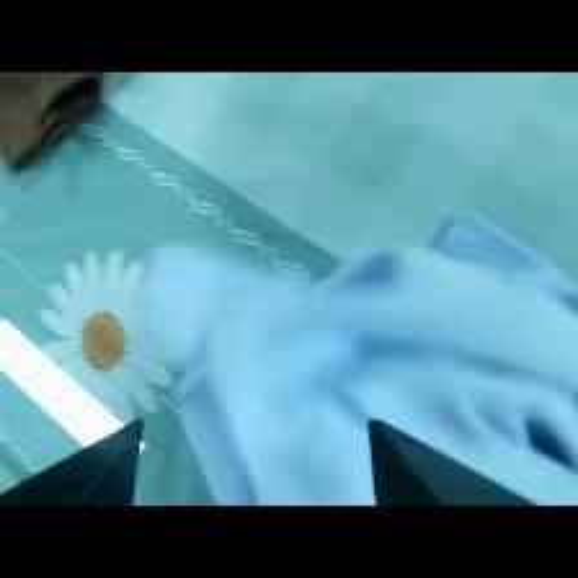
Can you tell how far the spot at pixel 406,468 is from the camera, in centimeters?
16.1 centimeters
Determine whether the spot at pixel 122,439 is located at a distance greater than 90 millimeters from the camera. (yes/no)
Yes
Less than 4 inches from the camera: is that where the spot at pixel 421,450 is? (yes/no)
No
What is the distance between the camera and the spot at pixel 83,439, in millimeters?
422 millimeters
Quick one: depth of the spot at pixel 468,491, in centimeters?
13.9 centimeters
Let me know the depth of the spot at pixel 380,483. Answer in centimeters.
18.4 centimeters
